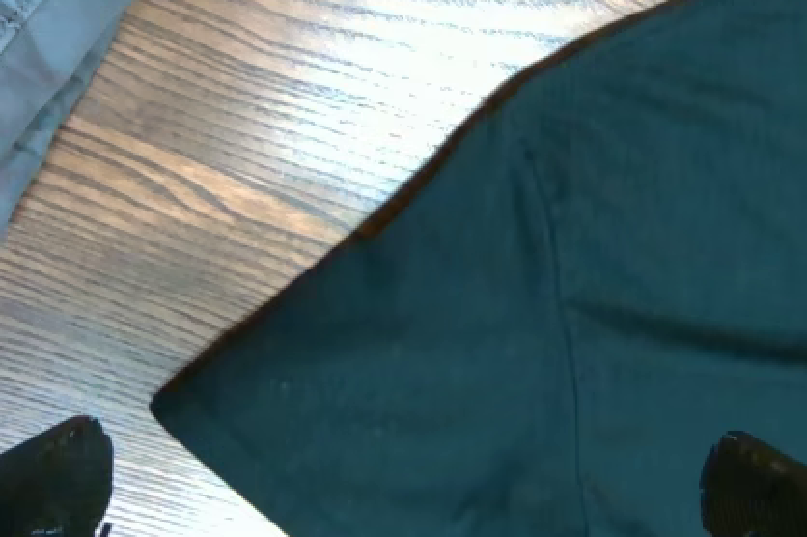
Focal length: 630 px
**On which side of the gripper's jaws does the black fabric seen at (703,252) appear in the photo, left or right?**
right

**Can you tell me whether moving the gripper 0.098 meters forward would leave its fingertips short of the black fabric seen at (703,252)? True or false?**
true

